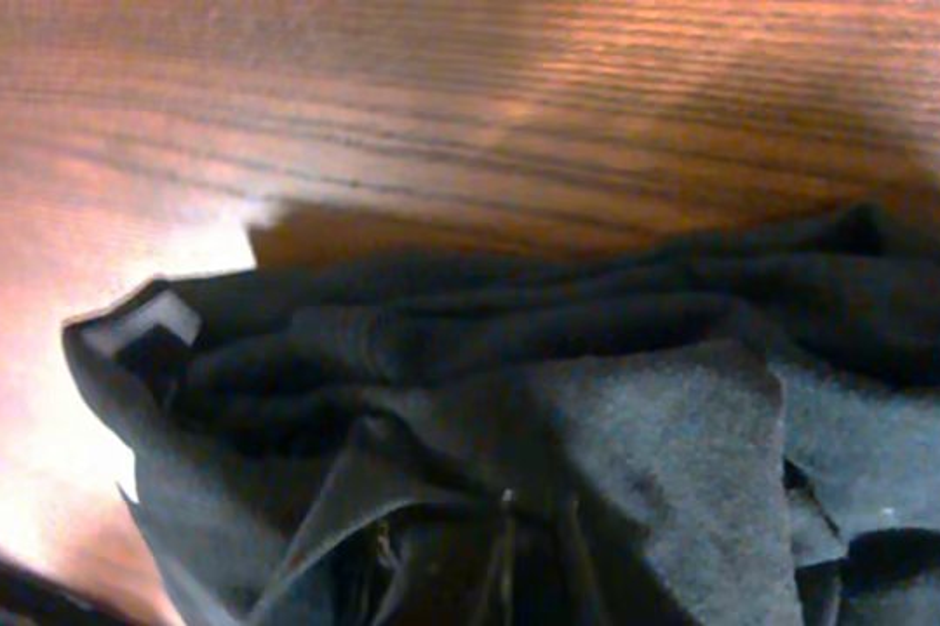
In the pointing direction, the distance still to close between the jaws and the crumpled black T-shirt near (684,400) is 7 millimetres.
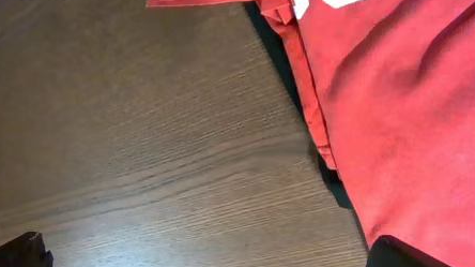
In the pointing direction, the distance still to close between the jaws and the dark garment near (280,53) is 142 millimetres.
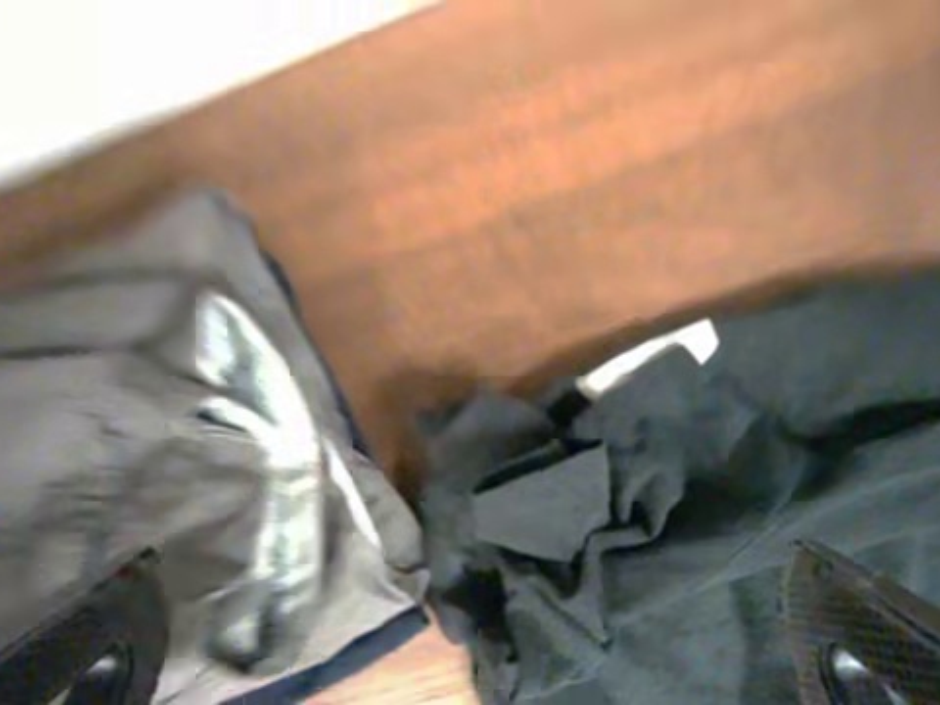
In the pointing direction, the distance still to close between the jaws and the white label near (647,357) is 249 millimetres.
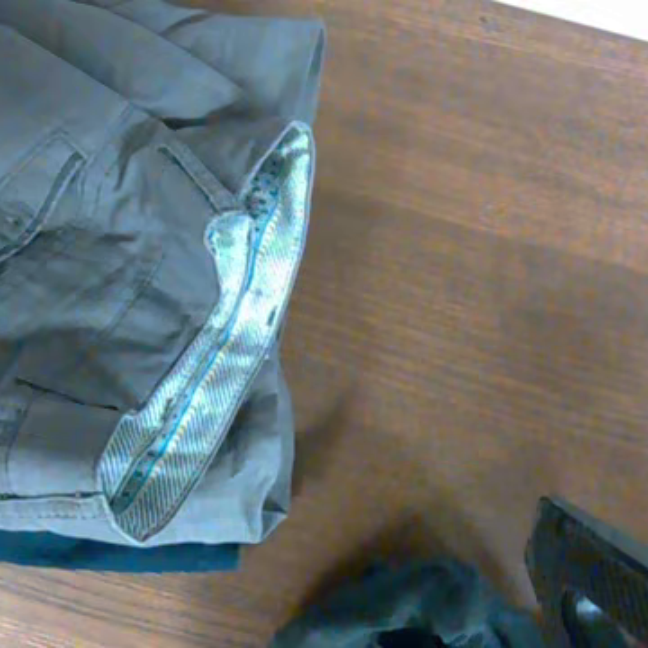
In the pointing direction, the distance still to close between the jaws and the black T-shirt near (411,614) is 121 millimetres.
